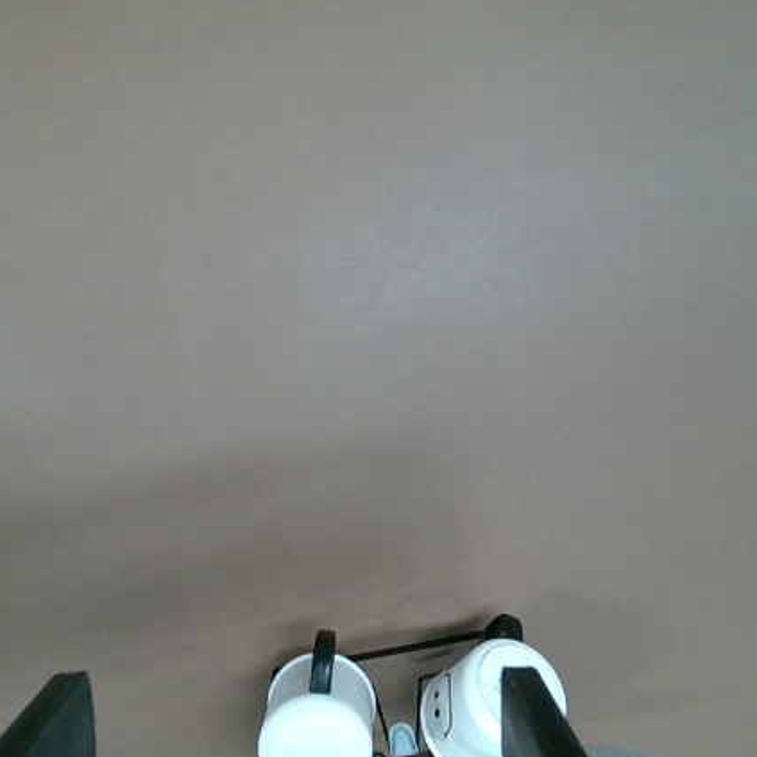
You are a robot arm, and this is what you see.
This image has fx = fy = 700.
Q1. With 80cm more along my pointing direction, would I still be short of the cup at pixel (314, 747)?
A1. no

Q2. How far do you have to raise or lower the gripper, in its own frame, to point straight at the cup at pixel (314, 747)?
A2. 22.1cm down

